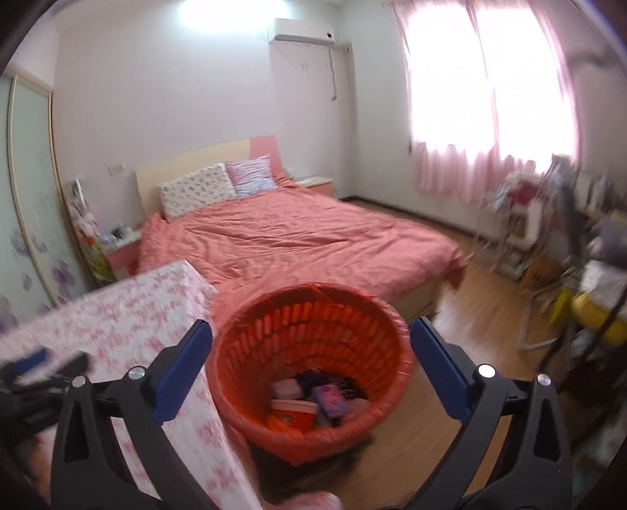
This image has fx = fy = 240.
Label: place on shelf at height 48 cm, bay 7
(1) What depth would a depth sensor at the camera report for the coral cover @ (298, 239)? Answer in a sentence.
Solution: The distance between the camera and the coral cover @ (298, 239) comes out to 121.5 cm.
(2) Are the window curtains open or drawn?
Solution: Drawn across the window
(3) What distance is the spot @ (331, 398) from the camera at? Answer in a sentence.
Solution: The camera sees the spot @ (331, 398) at a depth of 43.9 cm.
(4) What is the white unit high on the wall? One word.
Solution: Conditioner
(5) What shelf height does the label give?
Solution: 48 cm
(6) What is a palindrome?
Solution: A palindrome is a word or phrase that reads the same forwards and backwards.
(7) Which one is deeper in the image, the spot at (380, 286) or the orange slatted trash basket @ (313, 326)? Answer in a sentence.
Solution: Comparing the orange slatted trash basket @ (313, 326) with the spot at (380, 286), the object at greater depth is the spot at (380, 286).
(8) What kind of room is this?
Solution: It is a bedroom with a wooden-looking floor.
